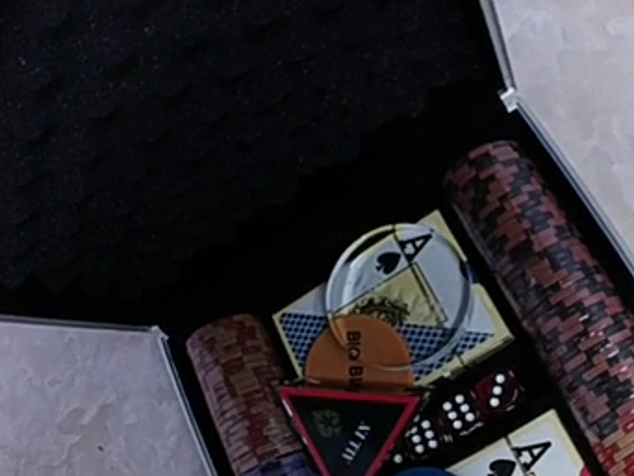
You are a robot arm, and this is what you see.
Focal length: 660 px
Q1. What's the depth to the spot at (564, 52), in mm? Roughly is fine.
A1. ~302 mm

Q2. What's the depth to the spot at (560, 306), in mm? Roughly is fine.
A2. ~225 mm

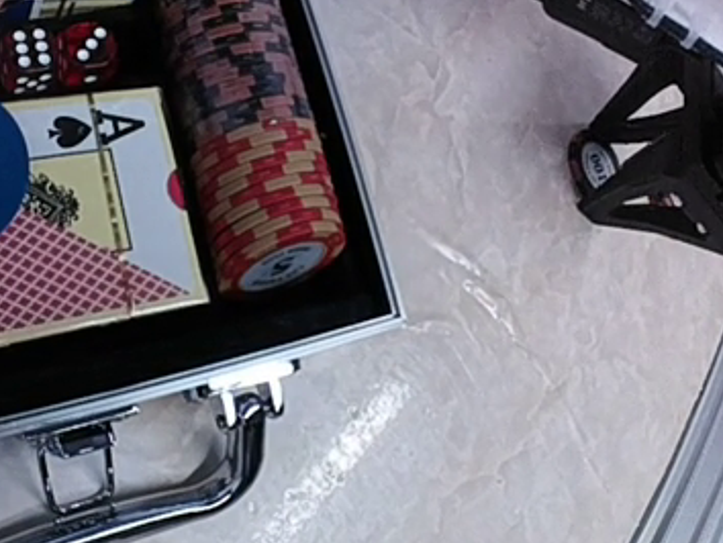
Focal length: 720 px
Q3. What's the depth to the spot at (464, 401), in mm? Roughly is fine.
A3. ~268 mm

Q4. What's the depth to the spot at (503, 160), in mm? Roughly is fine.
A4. ~309 mm

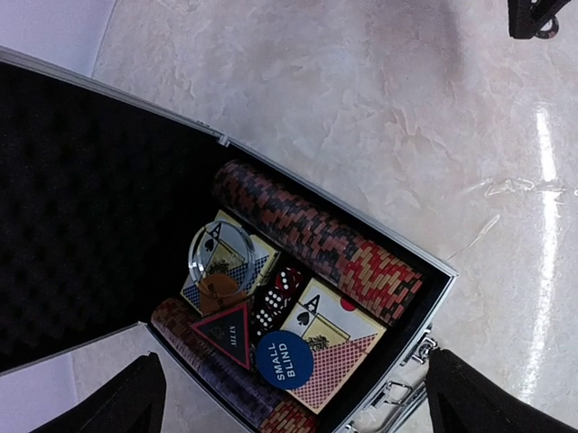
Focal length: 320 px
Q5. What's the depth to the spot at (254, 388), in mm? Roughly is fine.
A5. ~226 mm

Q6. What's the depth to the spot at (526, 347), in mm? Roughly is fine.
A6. ~176 mm

